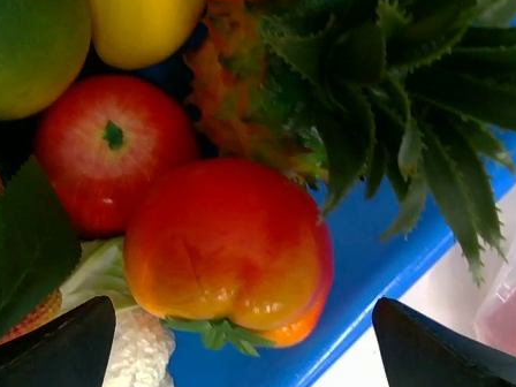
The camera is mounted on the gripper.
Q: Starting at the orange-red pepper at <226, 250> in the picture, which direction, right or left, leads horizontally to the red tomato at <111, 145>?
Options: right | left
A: left
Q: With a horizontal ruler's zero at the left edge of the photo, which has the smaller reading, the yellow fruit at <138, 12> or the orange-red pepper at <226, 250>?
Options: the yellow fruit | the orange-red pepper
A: the yellow fruit
